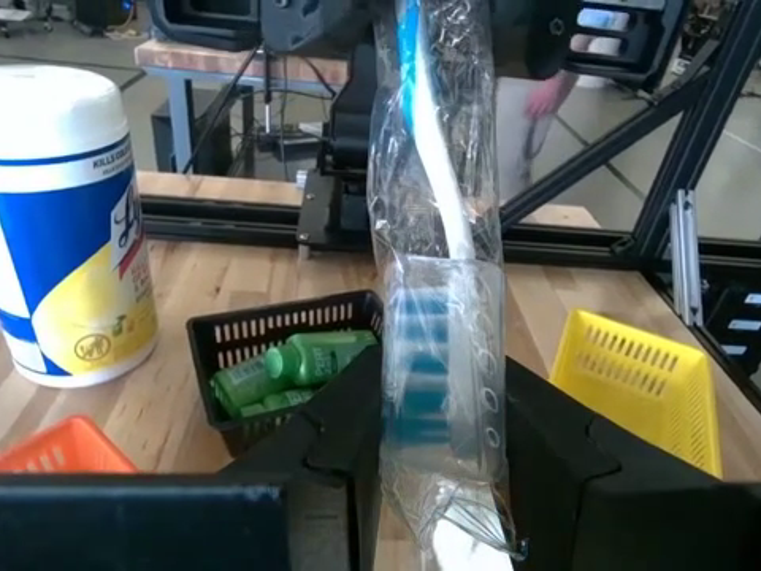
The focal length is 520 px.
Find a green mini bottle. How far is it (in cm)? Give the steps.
Pixel: (244, 383)
Edge pixels: (239, 365), (260, 400)
Apparent size = √((260 − 239)² + (400 − 365)²) = 41 px
Real size ≈ 3.1 cm
Depth = focal length × real size / apparent size = 520 × 3.1 / 41 = 39.3 cm
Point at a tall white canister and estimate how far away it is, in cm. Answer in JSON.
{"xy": [26, 121], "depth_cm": 28.8}
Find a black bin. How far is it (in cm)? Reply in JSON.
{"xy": [233, 335], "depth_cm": 41.1}
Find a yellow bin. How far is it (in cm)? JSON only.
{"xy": [631, 373], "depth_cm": 45.4}
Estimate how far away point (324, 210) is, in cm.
63.5
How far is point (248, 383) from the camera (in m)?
0.376
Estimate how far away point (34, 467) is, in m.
0.288
